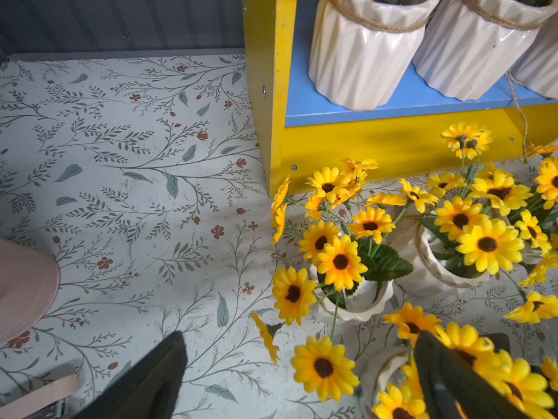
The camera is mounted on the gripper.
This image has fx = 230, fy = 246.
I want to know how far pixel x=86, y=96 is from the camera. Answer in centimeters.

38.4 cm

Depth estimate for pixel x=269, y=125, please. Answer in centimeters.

22.5 cm

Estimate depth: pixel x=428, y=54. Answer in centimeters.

22.9 cm

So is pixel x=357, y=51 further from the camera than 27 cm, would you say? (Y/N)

N

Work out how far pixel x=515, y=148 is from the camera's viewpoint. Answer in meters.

0.395 m

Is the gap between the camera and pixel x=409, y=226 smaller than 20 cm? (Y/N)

N

